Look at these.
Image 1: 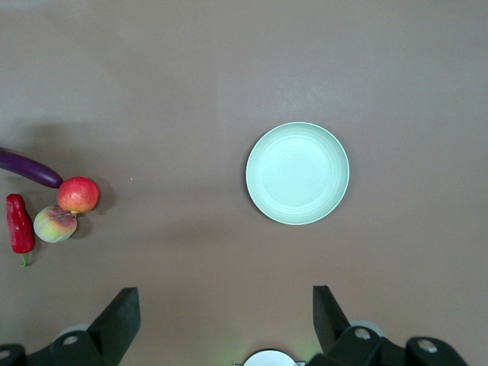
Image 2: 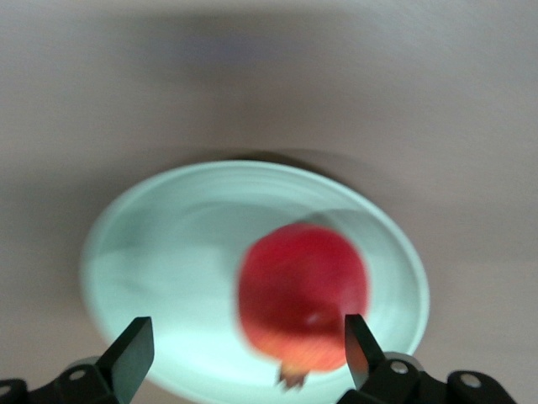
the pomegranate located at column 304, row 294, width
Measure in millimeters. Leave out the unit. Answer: 65
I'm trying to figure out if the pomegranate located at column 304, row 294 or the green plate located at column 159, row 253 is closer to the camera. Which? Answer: pomegranate
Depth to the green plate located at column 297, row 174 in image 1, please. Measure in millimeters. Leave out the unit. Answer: 663
